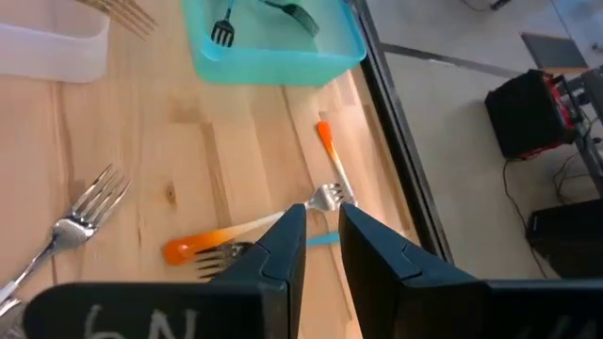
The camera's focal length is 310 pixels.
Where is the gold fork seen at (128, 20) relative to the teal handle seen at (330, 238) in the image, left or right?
left
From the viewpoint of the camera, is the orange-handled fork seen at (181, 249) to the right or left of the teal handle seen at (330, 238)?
left
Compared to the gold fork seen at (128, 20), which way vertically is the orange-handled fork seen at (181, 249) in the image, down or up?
down
